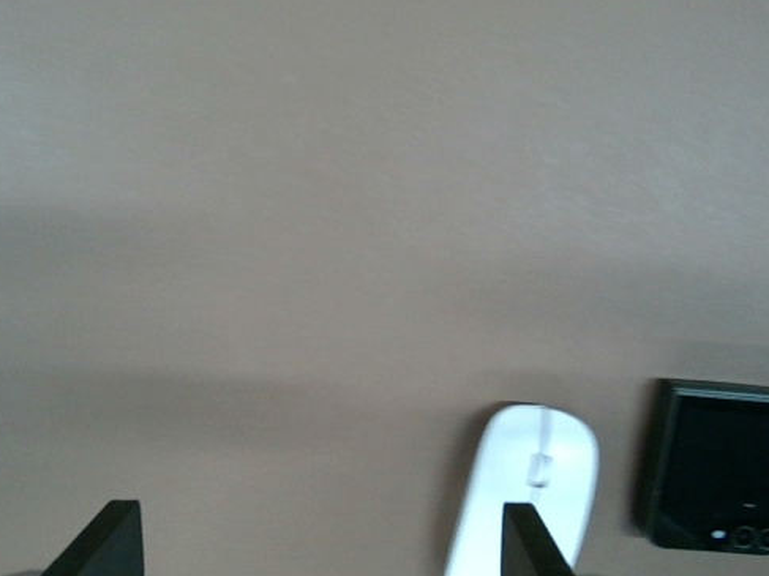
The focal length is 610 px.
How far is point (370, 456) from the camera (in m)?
0.299
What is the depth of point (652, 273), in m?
0.288
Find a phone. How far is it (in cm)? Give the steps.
Position in the image: (727, 464)
Opposite edges: (714, 550), (733, 384)
Apparent size = √((733 - 714)² + (550 - 384)²) = 167 px
Physical size ≈ 8.1 cm
Depth = focal length × physical size / apparent size = 610 × 8.1 / 167 = 29.6 cm
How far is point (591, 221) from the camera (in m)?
0.283
